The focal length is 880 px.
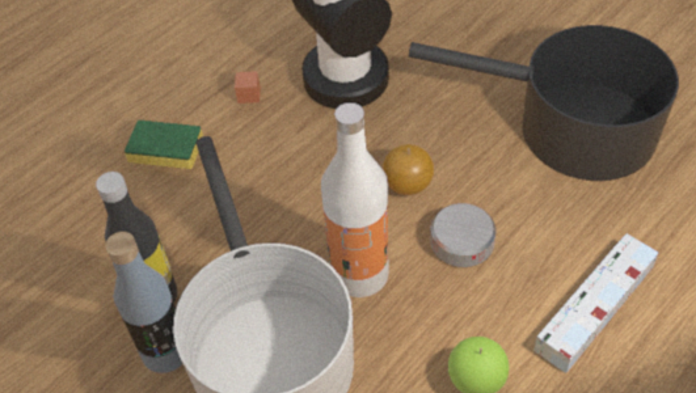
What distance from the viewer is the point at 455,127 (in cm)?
130.5

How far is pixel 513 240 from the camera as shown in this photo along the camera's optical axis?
1175 millimetres

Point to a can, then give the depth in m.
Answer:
[463, 235], 1.141 m

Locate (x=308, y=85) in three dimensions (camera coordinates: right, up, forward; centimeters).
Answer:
(-6.0, 16.8, 133.4)

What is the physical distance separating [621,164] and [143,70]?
752 mm

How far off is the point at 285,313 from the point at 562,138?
17.32 inches

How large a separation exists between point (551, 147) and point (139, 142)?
0.589m

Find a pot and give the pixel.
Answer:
[264, 330]

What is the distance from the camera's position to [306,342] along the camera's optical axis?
108.9 cm

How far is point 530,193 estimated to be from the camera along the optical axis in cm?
122.3

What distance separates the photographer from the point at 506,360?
3.322 feet

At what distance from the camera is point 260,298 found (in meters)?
1.128

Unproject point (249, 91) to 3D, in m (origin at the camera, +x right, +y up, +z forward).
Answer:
(-0.150, 0.161, 1.337)

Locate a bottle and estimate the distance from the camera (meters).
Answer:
(355, 208), 0.985 meters

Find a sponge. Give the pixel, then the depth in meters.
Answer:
(163, 144), 1.275 meters

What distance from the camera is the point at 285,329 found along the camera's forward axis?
110.2 cm

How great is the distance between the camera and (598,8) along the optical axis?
4.779 feet

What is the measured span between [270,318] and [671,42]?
0.785m
